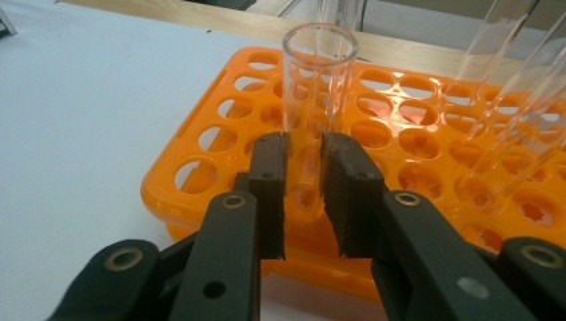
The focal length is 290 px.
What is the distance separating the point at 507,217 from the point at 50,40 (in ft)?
1.26

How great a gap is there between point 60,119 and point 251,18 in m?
0.25

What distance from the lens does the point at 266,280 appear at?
14.0cm

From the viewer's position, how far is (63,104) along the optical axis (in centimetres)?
22.0

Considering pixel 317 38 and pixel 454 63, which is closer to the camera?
pixel 317 38

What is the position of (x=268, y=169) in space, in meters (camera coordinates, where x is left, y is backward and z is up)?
(0.004, -0.081, -0.002)

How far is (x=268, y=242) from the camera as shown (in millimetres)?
81

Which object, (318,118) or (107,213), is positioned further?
(107,213)

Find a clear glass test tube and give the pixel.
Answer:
(315,114)

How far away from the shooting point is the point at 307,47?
75 mm

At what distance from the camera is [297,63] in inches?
2.64

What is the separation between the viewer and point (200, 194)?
0.375 feet

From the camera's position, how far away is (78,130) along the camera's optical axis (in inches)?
8.00

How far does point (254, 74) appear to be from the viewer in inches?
6.58

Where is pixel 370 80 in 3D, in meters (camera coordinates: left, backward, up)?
(-0.052, -0.173, 0.047)

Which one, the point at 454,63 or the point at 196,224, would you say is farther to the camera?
the point at 454,63

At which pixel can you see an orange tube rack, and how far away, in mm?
[220, 143], 135 mm

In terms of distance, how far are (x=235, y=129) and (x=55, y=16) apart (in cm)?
32.0

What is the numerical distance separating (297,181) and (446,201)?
66mm
